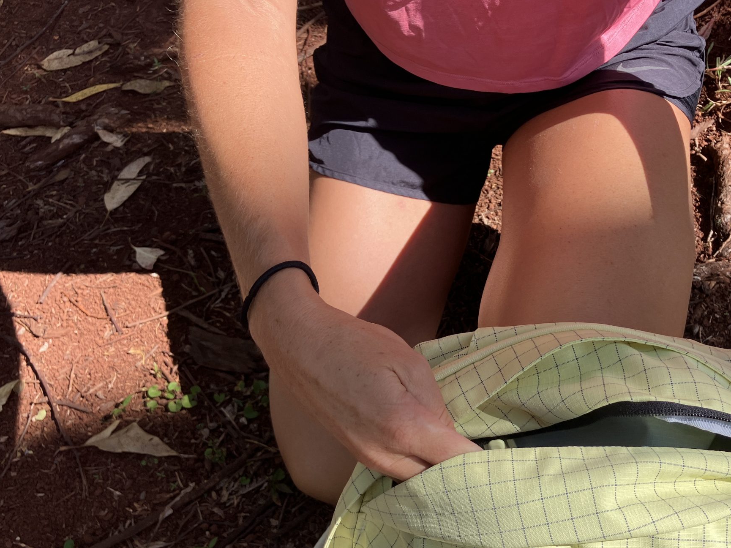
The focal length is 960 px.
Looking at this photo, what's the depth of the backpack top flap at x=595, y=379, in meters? 0.524 meters
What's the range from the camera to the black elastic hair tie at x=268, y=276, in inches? 22.9 inches
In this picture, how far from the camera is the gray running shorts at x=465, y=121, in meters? 0.772 meters
